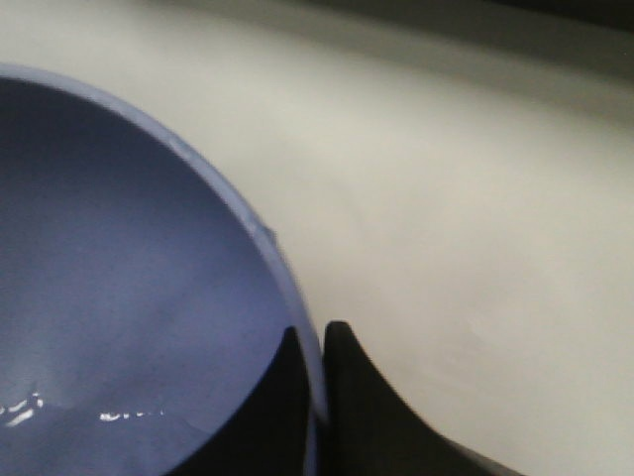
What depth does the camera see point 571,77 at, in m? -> Roughly 0.28 m
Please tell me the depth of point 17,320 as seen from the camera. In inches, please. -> Roughly 6 in
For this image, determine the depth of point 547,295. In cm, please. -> Roughly 33 cm
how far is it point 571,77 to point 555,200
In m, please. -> Roughly 0.07 m
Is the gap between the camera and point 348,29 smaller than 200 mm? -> No
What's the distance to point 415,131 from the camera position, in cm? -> Roughly 32 cm
